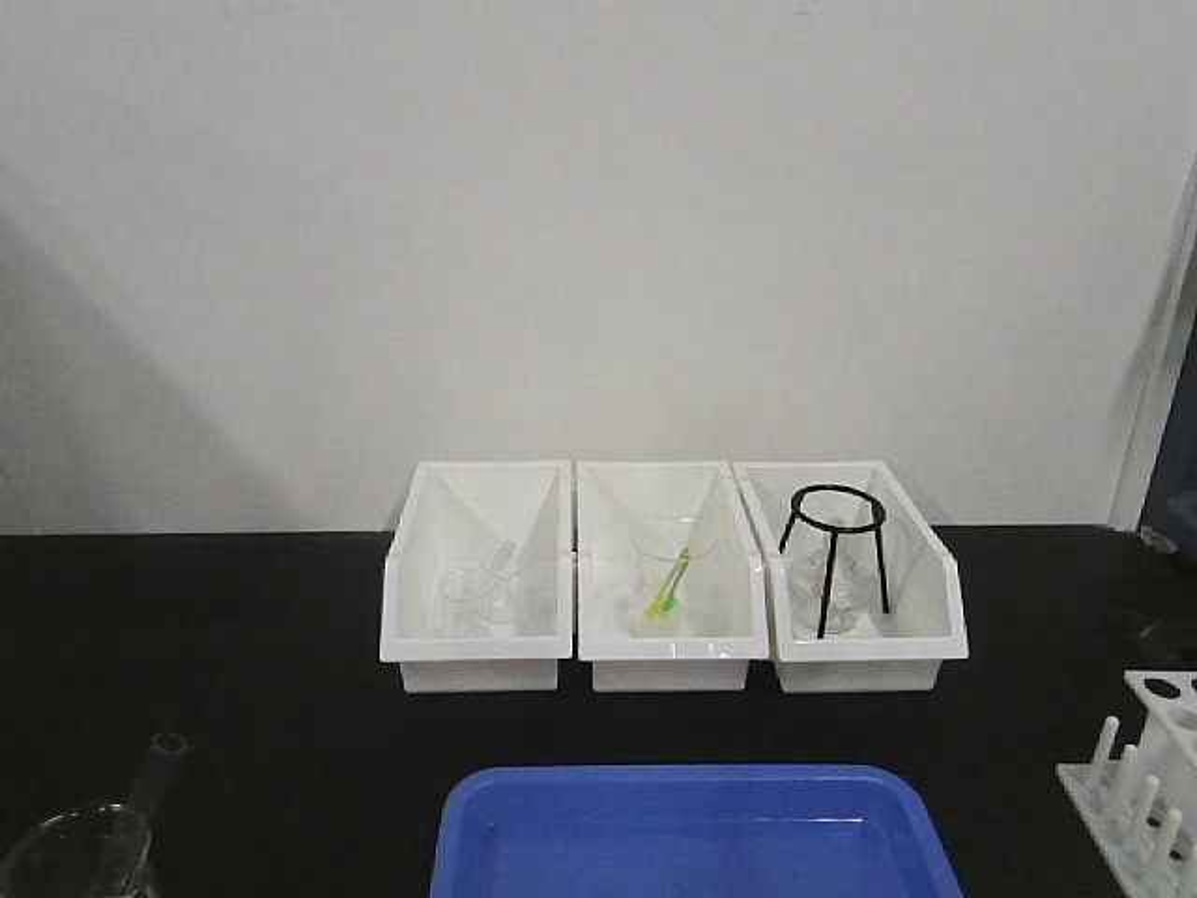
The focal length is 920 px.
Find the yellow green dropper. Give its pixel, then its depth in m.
(664, 603), 0.858 m
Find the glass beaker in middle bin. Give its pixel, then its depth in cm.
(666, 562), 94.0 cm
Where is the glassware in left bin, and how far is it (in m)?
(483, 601), 0.854 m
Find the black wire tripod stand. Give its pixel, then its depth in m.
(797, 517), 0.927 m
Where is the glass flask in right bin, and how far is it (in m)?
(853, 612), 0.866 m
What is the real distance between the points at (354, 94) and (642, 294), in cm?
32.5
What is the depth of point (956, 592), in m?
0.760
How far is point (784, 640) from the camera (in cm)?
74.5
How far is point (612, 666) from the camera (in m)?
0.757
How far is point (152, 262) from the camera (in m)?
0.899
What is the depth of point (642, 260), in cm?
90.6
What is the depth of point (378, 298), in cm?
91.1
